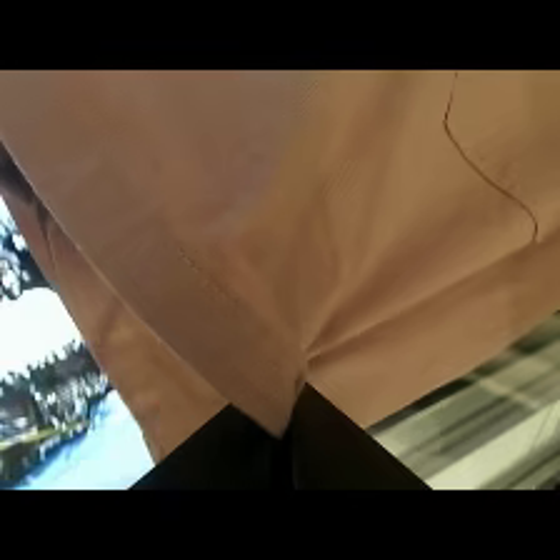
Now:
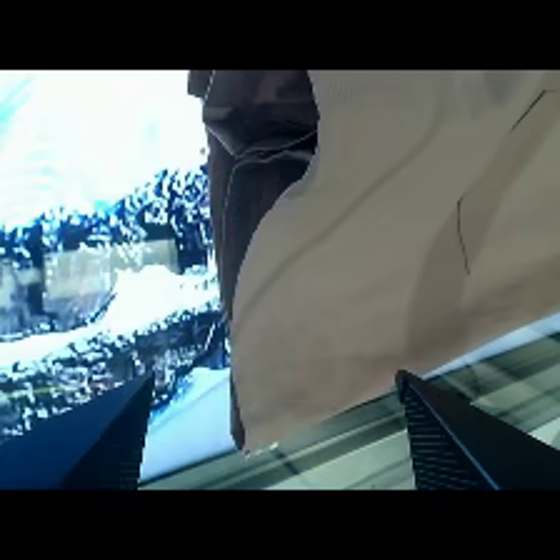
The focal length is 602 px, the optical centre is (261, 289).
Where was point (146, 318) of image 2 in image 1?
[48, 352]
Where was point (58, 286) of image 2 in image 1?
out of view
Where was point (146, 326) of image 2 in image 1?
[50, 360]
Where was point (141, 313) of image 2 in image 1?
[41, 347]
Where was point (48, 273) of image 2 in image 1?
out of view
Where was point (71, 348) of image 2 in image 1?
out of view
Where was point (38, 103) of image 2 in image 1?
out of view
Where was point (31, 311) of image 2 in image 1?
out of view
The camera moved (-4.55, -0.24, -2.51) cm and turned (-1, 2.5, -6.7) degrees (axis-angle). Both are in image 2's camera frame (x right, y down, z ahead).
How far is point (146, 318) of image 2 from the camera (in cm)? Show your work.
Match in image 1: (48, 352)
Lens distortion: small
Corrected for the turn = (48, 352) rotated by (1, -2.5, 6.7) degrees = (13, 315)
Disparity in x = 13 - 146 = -133 px
Pixels from centre = 13 - 261 = -248 px
Depth = (focal length × move right - pixels from centre × move ahead) / disparity = (602 × (-4.55) - (-248) × (-2.51)) / (-133) = (-2739.1 - 622.48) / (-133) = -3361.58 / (-133) = 25.3 cm
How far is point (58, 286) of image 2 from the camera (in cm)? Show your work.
Match in image 1: out of view, so can't triangulate
Depth by eye ≈ 22.7 cm
